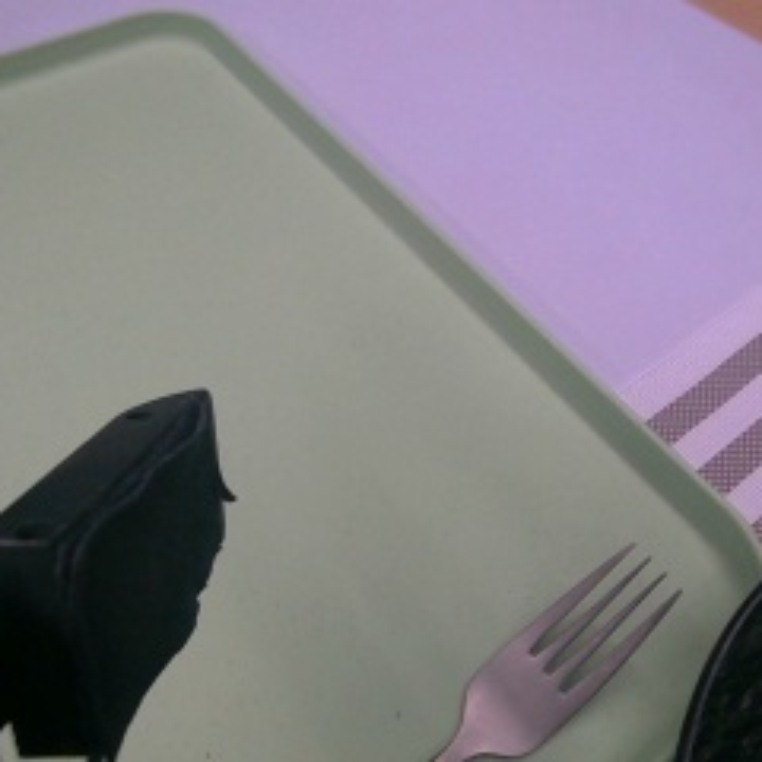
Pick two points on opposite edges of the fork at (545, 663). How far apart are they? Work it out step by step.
True size: about 2.4 cm
Edge pixels: (518, 635), (585, 703)
Size in pixels = sqrt((585 - 518)^2 + (703 - 635)^2) = 95 px
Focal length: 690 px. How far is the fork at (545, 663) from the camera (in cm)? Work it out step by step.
Depth = focal length * true size / size in pixels = 690 * 2.4 / 95 = 17.4 cm
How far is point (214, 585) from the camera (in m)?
0.191
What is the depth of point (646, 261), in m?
0.271
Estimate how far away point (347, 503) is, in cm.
20.7
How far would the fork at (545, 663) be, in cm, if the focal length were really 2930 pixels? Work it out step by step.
Depth = focal length * true size / size in pixels = 2930 * 2.4 / 95 = 74.0 cm
